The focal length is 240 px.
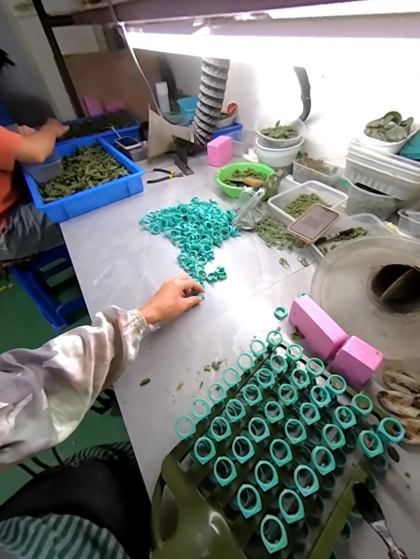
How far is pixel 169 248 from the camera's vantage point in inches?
27.81

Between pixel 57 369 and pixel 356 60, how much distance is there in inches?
42.96

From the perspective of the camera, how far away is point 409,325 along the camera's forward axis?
1.421 ft

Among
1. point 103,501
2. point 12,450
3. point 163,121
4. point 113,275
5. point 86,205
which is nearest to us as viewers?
point 12,450

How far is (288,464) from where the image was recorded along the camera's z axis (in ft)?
1.07

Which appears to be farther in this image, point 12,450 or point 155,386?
point 155,386

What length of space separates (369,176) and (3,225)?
1336mm

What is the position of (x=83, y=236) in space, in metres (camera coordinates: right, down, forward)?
(-0.400, -0.138, 0.775)

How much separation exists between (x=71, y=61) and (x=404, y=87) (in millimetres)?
1629

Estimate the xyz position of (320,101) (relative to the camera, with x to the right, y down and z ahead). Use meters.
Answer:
(0.375, -0.607, 0.831)

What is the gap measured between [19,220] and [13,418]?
3.431ft

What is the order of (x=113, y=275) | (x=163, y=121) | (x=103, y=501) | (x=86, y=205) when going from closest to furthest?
(x=103, y=501) → (x=113, y=275) → (x=86, y=205) → (x=163, y=121)

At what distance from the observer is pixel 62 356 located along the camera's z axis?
35.5cm

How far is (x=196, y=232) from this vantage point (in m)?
0.71

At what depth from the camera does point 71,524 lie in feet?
1.07

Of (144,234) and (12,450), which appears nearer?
(12,450)

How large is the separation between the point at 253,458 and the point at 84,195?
0.90 meters

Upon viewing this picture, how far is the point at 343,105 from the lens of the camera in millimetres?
812

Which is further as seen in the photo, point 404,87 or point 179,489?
point 404,87

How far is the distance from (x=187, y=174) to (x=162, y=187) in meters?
0.13

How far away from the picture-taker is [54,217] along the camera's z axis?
839 millimetres

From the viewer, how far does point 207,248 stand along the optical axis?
67.3cm

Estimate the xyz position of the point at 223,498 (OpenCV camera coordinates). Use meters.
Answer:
(0.017, 0.273, 0.304)
